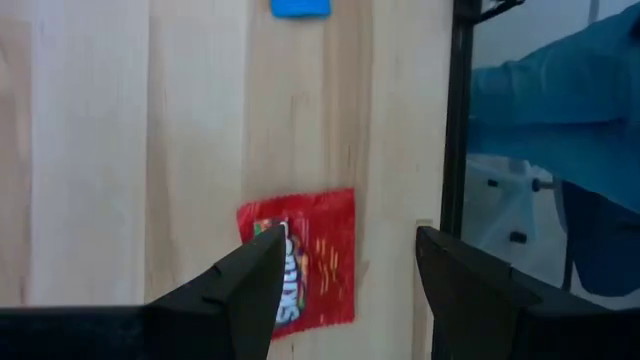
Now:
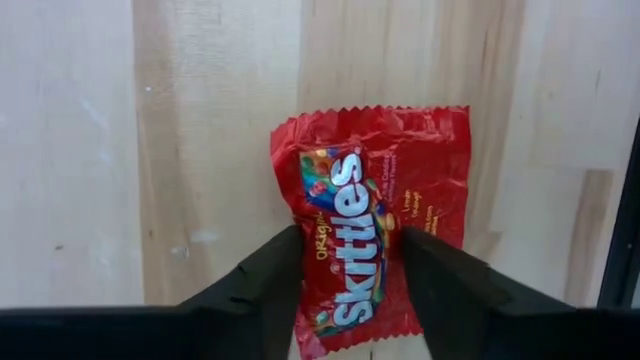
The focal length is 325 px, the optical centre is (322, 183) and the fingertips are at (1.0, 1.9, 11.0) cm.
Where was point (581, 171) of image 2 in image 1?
[413, 220]
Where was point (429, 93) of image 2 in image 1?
[319, 184]
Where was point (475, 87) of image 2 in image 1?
[345, 179]
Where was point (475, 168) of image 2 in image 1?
[355, 224]
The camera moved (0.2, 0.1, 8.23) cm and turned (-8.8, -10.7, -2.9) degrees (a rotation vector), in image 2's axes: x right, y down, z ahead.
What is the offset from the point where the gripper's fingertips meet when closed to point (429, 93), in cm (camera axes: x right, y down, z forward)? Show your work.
In image 1: (319, 184)
Lens distortion: small
Corrected for the turn = (319, 184) rotated by (8.8, 10.7, 2.9) degrees = (382, 135)
Shift in x = 382 - 429 = -47 px
Pixels from centre = 382 - 322 = 60 px
Depth = (focal length × move right - pixels from centre × move ahead) / shift = (325 × 0.2 - 60 × 8.23) / (-47) = (65 - 493.8) / (-47) = -428.8 / (-47) = 9.1 cm
Right of the camera = (x - centre x) × depth / focal length = (429 - 322) × 9.1 / 325 = 3.0 cm
Down from the camera = (y - centre y) × depth / focal length = (93 - 183) × 9.1 / 325 = -2.5 cm
Offset = (right, down, depth) - fingertips = (3.0, -2.5, 9.1) - (1.0, 1.9, 11.0) = (2.0, -4.4, -1.9) cm
Is that point where the fingertips would close? no
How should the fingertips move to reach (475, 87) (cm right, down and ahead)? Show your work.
In image 1: (345, 179)
Lens distortion: small
Corrected for the turn = (345, 179) rotated by (8.8, 10.7, 2.9) degrees = (410, 130)
Shift in x = 410 - 475 = -65 px
Pixels from centre = 410 - 322 = 88 px
Depth = (focal length × move right - pixels from centre × move ahead) / shift = (325 × 0.2 - 88 × 8.23) / (-65) = (65 - 724.24) / (-65) = -659.24 / (-65) = 10.1 cm
Right of the camera = (x - centre x) × depth / focal length = (475 - 322) × 10.1 / 325 = 4.8 cm
Down from the camera = (y - centre y) × depth / focal length = (87 - 183) × 10.1 / 325 = -3.0 cm
Offset = (right, down, depth) - fingertips = (4.8, -3.0, 10.1) - (1.0, 1.9, 11.0) = (3.8, -4.9, -0.9) cm
Is that point where the fingertips would close? no
